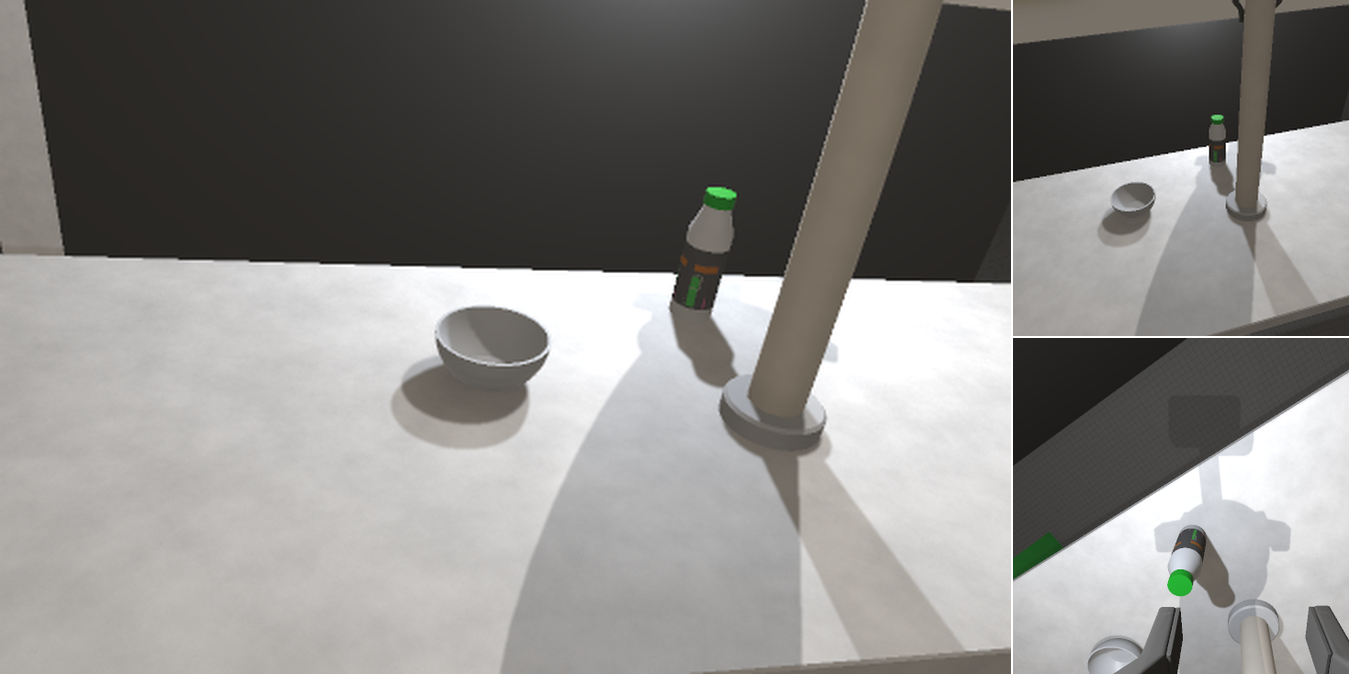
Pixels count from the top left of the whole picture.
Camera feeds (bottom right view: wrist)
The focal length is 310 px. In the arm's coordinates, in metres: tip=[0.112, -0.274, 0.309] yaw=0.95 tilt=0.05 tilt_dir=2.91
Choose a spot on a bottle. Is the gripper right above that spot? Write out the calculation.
Bottle: pixel (1186, 559)
Spot straight below the gripper: (1234, 467)
Error right in the image ~ -0.062 m
Error up in the image ~ -0.095 m
Image right, in the arm's axes = (cos(yaw), sin(yaw)) = (cos(0.95), sin(0.95)) = (0.582, 0.813)
Image up, in the arm's axes = (-sin(yaw), cos(yaw)) = (-0.813, 0.582)
Move = error right * image right + error up * image up = -0.062 * (0.582, 0.813) + (-0.095) * (-0.813, 0.582) = (0.041, -0.106) m
Target = tip + move = (0.112, -0.274) + (0.041, -0.106) = (0.153, -0.380) m
Distance to move = sqrt(0.041**2 + (-0.106)**2) = 0.114 m
Lined up (within 0.02 m)? 0.114 >= 0.02, so no
